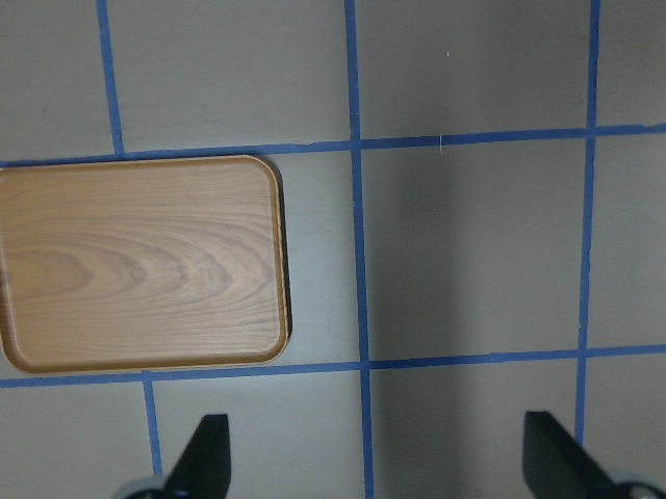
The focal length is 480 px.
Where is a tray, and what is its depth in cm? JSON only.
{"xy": [136, 265], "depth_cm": 51.4}
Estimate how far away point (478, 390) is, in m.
0.541
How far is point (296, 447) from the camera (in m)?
0.552
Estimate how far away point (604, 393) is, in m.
0.543
